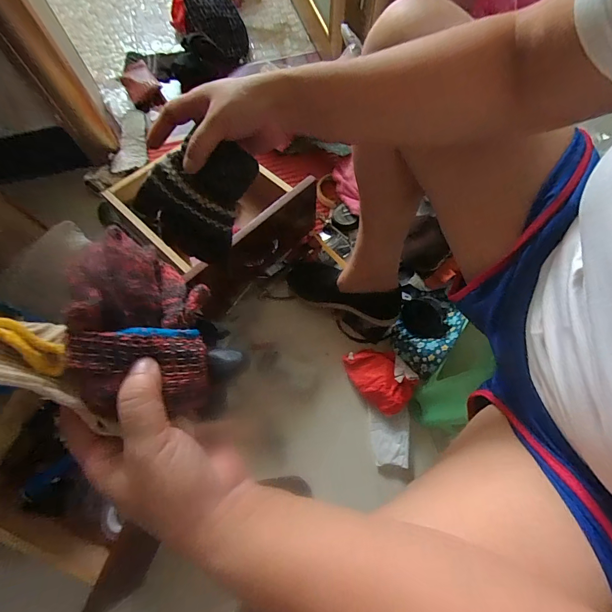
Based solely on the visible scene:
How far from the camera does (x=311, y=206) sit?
84.5cm

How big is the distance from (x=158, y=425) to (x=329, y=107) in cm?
28.9

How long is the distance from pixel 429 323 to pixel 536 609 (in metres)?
0.57

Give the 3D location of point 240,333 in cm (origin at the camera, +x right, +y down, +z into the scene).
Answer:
(-13.1, 5.5, 72.1)

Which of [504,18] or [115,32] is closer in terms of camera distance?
[504,18]

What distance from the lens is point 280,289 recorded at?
74.3cm

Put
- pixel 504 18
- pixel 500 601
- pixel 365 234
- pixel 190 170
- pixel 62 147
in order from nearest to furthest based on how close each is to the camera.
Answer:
1. pixel 500 601
2. pixel 504 18
3. pixel 190 170
4. pixel 365 234
5. pixel 62 147

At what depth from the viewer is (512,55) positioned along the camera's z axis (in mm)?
270

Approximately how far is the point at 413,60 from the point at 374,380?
0.50m

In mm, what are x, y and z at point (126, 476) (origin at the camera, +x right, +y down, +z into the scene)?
(-93, 88, 186)

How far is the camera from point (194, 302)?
25.1 centimetres

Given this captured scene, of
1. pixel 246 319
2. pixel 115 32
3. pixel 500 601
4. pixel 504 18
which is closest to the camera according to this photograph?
pixel 500 601

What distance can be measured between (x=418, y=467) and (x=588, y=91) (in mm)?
591

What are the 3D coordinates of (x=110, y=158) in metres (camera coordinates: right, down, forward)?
(-0.464, -0.351, 0.854)

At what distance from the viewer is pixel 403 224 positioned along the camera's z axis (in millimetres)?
546

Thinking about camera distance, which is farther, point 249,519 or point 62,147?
point 62,147

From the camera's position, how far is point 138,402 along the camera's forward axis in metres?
0.19

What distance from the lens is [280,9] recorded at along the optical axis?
1.07 meters

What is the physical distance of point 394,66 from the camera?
300 mm

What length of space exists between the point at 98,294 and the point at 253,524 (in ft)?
0.50

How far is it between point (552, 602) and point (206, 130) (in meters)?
0.40

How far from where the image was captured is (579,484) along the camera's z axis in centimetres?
27.2

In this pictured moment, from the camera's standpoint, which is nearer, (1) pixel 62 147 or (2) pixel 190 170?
(2) pixel 190 170
